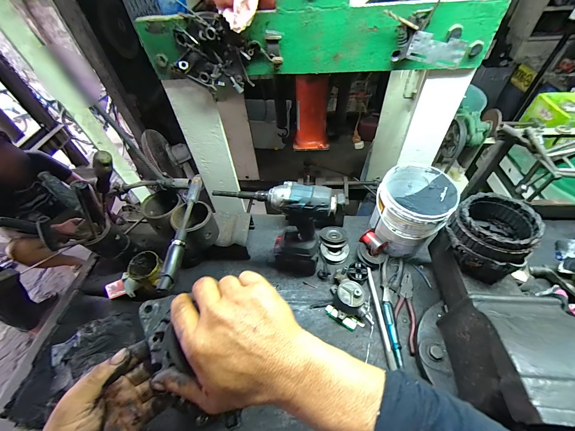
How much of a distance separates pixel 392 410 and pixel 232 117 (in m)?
1.020

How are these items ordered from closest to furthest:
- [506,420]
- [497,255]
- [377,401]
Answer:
[377,401], [506,420], [497,255]

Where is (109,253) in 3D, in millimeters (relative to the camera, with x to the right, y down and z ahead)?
(-471, 101, 669)

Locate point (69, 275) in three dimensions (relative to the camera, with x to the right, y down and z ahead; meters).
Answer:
(-1.719, 0.474, 1.989)

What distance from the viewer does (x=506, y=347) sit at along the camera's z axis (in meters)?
0.344

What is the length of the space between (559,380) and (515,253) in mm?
195

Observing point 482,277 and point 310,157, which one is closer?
point 482,277

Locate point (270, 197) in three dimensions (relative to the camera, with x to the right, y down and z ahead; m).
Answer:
(-0.034, -0.037, 0.517)

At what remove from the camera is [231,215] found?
0.758 meters

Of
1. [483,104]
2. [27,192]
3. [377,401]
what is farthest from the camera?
[27,192]

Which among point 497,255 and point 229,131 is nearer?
point 497,255

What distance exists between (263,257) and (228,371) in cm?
55.0

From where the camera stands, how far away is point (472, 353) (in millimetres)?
448

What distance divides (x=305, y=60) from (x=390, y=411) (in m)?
0.634

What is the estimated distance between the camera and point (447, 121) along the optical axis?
67.3 centimetres

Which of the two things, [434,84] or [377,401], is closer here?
[377,401]

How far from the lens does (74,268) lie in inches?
76.84

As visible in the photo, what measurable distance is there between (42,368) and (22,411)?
0.082m

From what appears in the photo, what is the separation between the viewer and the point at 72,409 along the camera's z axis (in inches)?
9.05

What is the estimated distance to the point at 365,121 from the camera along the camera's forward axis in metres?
2.380

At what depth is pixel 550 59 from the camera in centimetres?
128.1

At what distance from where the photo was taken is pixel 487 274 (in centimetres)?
49.1

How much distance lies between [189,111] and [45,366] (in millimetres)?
734
